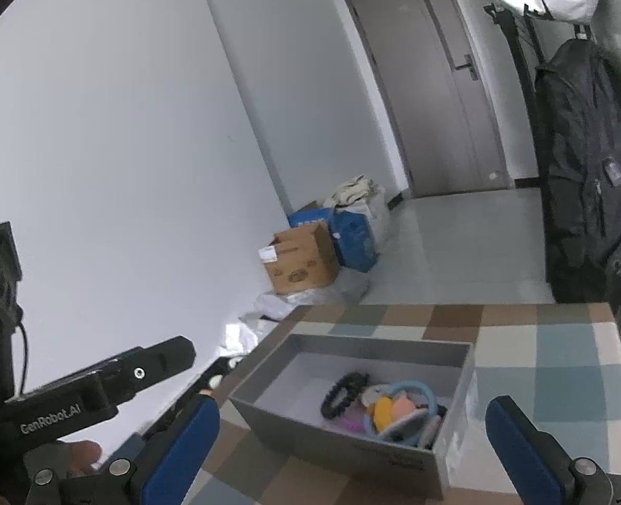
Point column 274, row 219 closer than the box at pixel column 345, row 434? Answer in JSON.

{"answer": false}

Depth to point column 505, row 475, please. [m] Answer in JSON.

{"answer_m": 0.144}

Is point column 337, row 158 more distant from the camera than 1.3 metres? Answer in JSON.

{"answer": true}

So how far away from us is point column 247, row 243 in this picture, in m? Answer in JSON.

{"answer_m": 1.365}

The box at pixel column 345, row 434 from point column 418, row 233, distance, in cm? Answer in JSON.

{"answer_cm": 179.4}

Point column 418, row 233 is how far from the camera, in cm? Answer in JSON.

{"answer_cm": 183.5}

